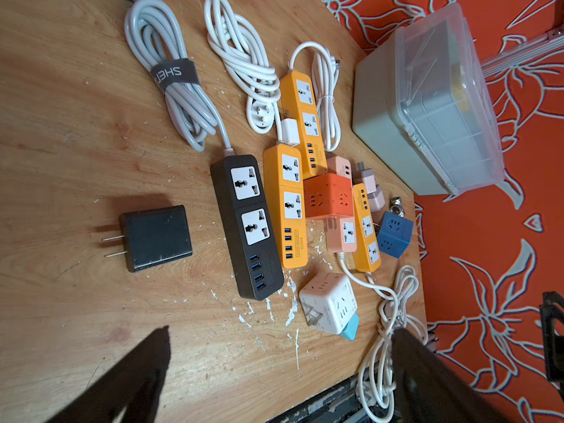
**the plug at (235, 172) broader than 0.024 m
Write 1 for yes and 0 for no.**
1

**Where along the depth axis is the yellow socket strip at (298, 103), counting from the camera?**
36.0 cm.

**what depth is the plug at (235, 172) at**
26.7 cm.

